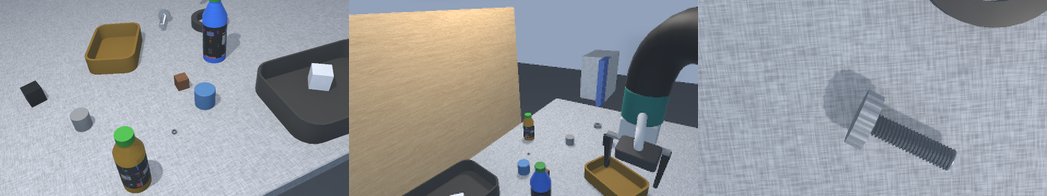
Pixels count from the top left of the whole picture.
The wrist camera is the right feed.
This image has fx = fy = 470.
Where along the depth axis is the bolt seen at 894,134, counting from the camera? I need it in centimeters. 30.4
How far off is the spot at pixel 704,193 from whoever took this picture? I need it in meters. 0.343
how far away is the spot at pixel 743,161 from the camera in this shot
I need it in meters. 0.337
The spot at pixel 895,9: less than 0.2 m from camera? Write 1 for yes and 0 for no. 0
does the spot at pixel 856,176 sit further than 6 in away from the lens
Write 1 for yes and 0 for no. 1
